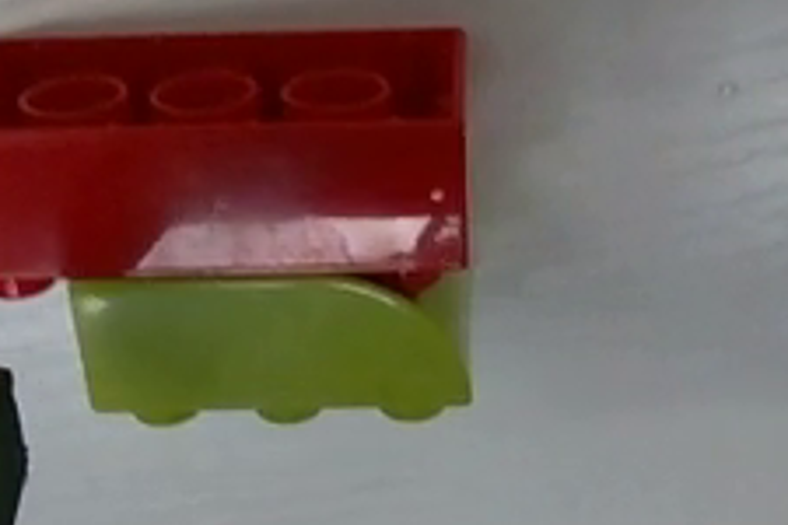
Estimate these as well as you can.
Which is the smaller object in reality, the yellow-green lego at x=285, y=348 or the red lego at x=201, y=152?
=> the yellow-green lego
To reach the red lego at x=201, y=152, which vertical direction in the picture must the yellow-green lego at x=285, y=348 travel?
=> up
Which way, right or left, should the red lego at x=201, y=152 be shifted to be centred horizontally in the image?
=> right
